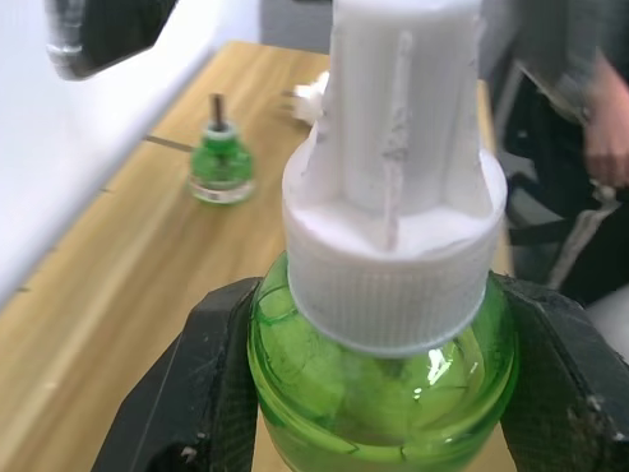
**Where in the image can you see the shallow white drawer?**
I can't see the shallow white drawer here.

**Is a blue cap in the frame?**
no

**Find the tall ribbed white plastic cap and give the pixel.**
[383, 325]

